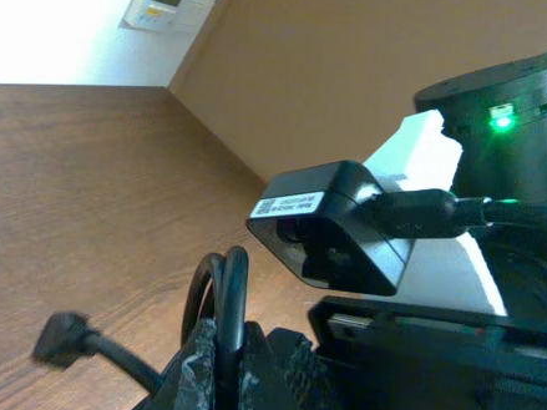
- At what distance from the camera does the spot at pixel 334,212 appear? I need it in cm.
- 11.2 centimeters or so.
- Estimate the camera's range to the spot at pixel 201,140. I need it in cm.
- Close to 87.5 centimeters.
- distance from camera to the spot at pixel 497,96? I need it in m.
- I'd say 0.164 meters.
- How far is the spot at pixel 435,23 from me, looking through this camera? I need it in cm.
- Close to 74.1 centimeters.
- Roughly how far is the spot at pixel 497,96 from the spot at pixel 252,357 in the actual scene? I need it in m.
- It's about 0.145 meters.
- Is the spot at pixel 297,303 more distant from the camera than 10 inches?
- yes
